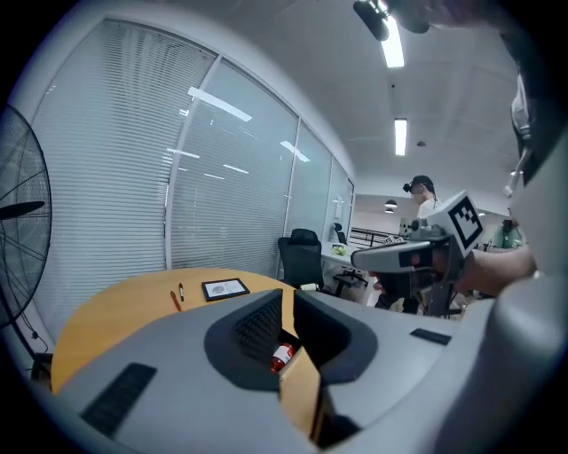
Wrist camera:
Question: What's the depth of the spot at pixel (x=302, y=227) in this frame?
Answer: 175.2 cm

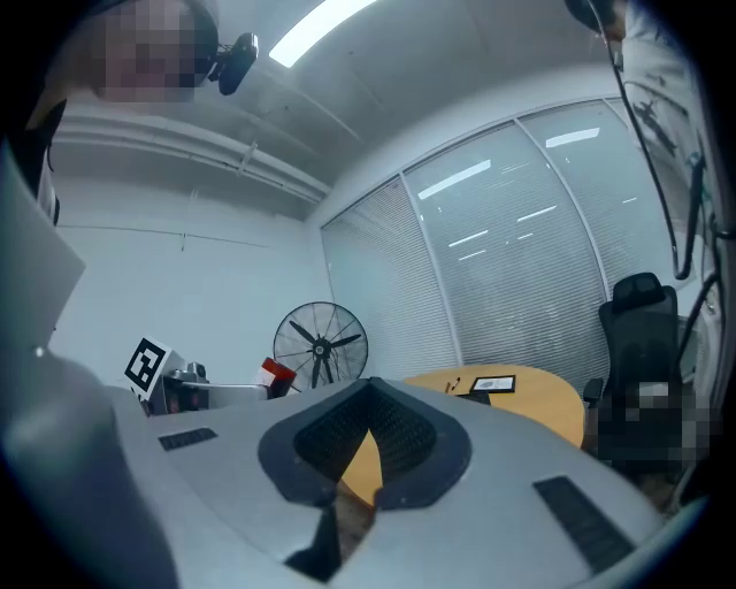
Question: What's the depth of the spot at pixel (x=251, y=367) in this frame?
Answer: 117.9 cm

